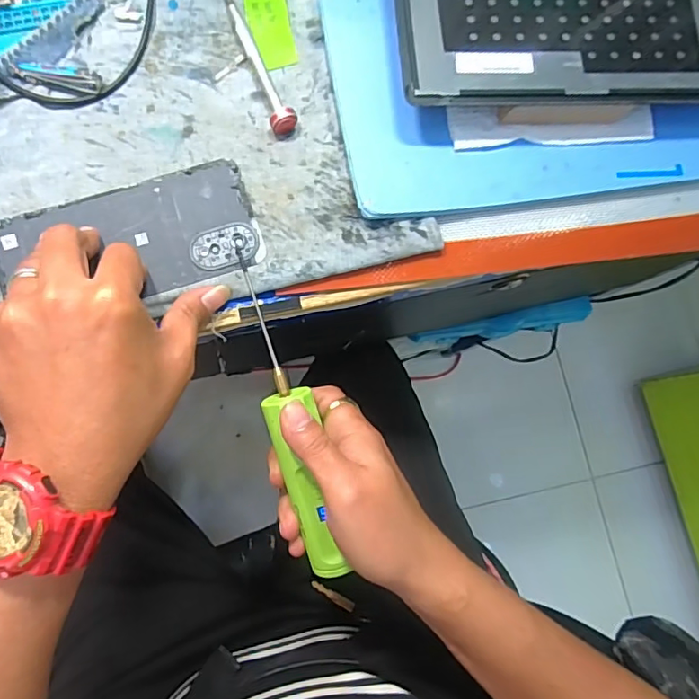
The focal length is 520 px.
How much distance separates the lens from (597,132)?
38.0cm

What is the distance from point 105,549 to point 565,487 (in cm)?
109.0

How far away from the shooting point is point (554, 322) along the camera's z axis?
0.622m

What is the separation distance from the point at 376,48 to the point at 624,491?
116.1cm

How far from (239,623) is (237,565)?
0.106 m

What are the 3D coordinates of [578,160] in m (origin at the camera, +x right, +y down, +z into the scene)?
(0.148, -0.126, 0.376)

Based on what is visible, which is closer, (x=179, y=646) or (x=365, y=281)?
(x=365, y=281)

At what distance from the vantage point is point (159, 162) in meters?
0.325

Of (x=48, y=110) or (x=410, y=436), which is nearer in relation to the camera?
(x=48, y=110)

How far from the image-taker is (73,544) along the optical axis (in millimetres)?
222

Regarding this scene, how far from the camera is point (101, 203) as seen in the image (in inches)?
12.36

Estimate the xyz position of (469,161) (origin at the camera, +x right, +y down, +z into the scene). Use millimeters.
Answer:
(74, -123, 358)

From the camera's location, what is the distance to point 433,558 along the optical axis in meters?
0.303

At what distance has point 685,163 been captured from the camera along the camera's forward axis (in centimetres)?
39.1

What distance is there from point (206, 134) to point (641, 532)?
125.8 cm

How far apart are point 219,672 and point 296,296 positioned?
0.991 feet

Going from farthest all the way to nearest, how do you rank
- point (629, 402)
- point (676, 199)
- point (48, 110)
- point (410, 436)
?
point (629, 402), point (410, 436), point (676, 199), point (48, 110)

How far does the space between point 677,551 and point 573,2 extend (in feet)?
3.985

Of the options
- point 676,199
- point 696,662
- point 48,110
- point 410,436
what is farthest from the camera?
point 410,436

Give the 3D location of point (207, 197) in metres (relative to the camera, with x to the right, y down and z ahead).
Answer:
(-0.092, -0.097, 0.325)

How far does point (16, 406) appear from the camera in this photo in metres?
0.227

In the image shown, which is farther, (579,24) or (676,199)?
(676,199)

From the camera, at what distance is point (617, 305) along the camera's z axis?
127.5 centimetres
